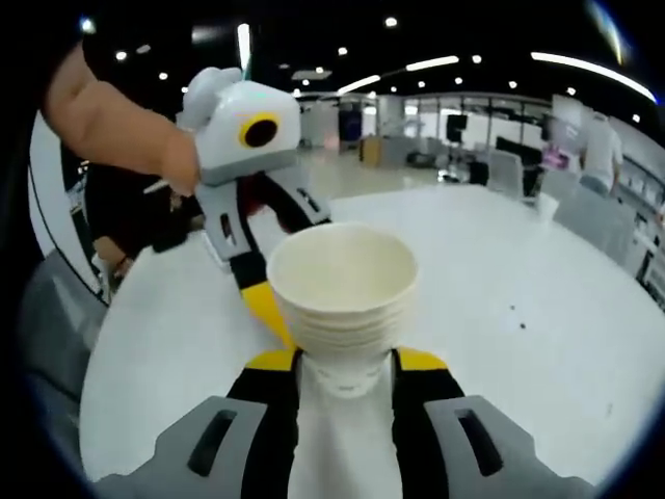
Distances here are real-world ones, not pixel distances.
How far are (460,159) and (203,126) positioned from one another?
18.926 feet

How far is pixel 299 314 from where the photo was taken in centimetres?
8.5

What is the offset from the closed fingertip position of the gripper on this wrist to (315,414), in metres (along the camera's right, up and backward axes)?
(-0.034, -0.076, -0.016)

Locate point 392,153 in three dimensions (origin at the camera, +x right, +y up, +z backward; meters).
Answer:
(1.182, 2.410, -4.838)

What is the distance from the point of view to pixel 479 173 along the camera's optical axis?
11.263ft

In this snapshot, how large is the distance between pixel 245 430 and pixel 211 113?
169 mm

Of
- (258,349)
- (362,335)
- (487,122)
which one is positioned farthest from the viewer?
(487,122)

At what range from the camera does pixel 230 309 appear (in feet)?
0.809

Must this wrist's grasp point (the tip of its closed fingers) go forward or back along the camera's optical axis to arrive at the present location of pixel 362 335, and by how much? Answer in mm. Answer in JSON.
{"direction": "back", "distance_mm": 43}

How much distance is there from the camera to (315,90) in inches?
199.87

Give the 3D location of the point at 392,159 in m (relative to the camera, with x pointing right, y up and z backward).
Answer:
(1.184, 2.264, -4.897)

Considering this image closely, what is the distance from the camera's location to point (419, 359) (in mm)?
91

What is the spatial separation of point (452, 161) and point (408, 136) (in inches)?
50.82

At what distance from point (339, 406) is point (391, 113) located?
259.22 inches

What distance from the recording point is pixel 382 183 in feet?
12.781

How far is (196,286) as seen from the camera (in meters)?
0.282

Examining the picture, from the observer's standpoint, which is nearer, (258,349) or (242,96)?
(242,96)

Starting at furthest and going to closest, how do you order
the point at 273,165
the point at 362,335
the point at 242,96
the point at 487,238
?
the point at 487,238, the point at 273,165, the point at 242,96, the point at 362,335

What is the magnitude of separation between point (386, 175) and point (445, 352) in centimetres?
475.9

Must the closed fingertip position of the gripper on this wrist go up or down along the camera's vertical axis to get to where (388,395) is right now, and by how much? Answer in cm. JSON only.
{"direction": "down", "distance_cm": 6.6}

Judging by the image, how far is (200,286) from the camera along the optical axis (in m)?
0.282

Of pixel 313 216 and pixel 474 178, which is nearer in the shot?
pixel 313 216

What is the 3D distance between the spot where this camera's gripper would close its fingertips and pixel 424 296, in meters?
0.162

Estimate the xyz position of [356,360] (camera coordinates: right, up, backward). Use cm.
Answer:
(0.6, -5.1, -9.5)

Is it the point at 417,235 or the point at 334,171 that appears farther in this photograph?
the point at 334,171

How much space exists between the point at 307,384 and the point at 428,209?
0.488m

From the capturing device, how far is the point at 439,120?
479.3 cm
